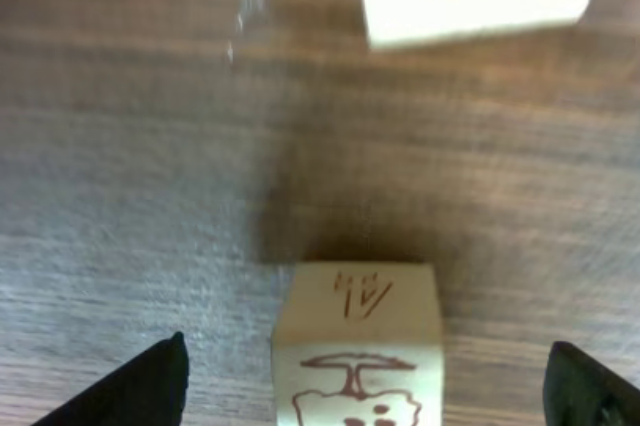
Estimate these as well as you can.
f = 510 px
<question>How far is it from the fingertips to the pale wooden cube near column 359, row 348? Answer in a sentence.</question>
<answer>Distance from the claw tips to the pale wooden cube near column 359, row 348 is estimated at 0.011 m.</answer>
